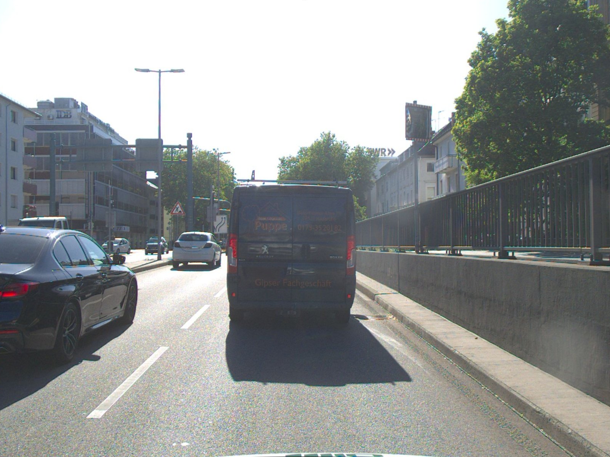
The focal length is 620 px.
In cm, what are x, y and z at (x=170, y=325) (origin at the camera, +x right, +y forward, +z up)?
(-212, 970, -146)

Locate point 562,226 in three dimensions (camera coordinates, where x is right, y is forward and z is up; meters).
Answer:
(2.72, 6.51, 0.02)

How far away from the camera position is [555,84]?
30387mm

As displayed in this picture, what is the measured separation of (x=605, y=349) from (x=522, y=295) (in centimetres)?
171

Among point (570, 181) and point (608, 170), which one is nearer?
point (608, 170)

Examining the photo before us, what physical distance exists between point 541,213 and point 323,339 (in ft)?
11.0

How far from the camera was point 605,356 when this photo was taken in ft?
16.5

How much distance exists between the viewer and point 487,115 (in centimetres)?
2900

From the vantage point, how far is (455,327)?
8.77m

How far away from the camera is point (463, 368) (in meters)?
6.99

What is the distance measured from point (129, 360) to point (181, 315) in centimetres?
367

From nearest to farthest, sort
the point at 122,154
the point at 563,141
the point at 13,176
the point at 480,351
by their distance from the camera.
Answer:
the point at 480,351
the point at 563,141
the point at 122,154
the point at 13,176

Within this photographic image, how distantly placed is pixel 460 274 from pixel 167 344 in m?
4.25

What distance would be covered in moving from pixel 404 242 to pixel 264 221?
635cm

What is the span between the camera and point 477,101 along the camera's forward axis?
102 ft

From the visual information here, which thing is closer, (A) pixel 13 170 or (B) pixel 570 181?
(B) pixel 570 181

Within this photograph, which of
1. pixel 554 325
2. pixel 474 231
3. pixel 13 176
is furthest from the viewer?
pixel 13 176

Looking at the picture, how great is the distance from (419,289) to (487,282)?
13.1ft

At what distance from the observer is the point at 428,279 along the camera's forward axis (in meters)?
11.0

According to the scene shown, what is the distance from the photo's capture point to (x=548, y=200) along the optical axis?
687 centimetres

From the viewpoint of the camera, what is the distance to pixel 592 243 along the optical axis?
589 cm

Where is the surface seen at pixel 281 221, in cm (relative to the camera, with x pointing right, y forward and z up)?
(-36, 934, 10)

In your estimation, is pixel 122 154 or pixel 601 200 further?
pixel 122 154
